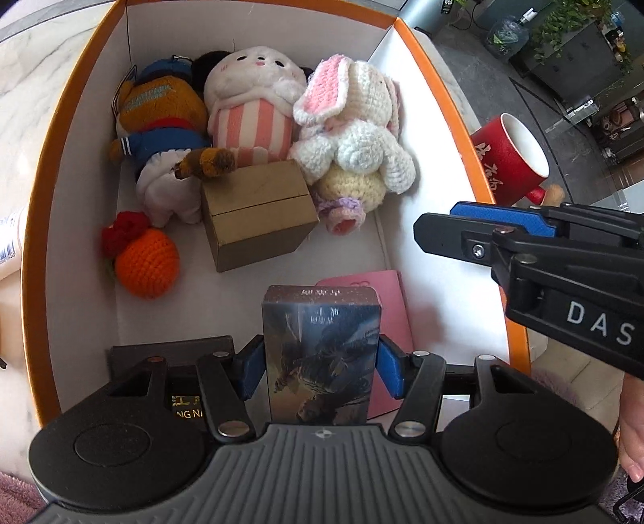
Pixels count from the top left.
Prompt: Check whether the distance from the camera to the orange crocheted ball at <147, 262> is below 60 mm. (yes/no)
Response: No

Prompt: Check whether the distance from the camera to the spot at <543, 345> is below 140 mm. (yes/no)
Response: No

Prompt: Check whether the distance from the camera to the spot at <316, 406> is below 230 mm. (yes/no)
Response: Yes

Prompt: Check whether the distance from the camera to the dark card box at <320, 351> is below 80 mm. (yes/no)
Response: No

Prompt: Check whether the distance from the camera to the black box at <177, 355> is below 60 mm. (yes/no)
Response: No

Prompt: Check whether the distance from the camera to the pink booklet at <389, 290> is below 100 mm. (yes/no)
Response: No

